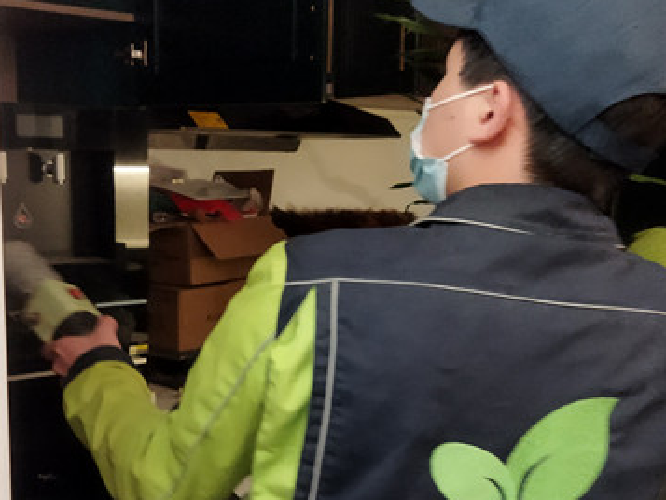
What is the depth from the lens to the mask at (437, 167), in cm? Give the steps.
Opposite edges: (485, 83), (434, 205)
True size across the view: about 12.1 cm
Size in the image = sqrt((485 - 434)^2 + (205 - 83)^2) = 132 px
Focal length: about 1090 px
Distance = focal length * true size / size in the image = 1090 * 12.1 / 132 = 99.9 cm
